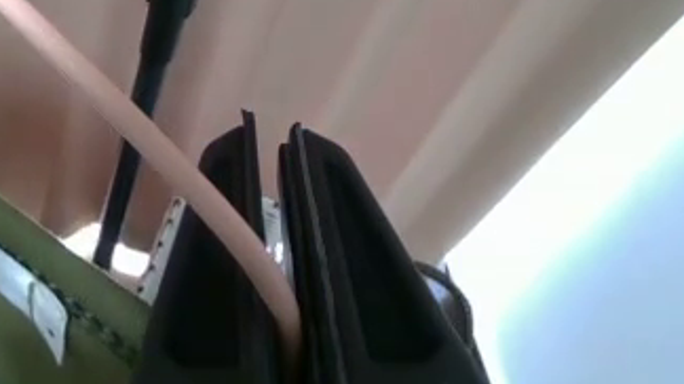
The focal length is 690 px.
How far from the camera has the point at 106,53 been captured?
786mm

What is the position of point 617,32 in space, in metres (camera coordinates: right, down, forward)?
(0.327, -0.193, 0.891)

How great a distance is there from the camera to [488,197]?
1.172 meters

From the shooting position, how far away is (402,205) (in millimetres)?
1164

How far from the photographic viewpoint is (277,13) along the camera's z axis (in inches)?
32.13

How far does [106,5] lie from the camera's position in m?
0.724

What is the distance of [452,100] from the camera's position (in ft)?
3.186

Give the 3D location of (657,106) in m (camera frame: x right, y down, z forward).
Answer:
(0.379, -0.105, 0.912)

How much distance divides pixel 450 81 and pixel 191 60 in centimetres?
34.4

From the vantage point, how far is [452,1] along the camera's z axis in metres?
0.842

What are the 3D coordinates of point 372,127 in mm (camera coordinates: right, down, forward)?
(41, -92, 1012)

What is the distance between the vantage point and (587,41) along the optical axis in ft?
2.944

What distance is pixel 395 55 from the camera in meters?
0.911
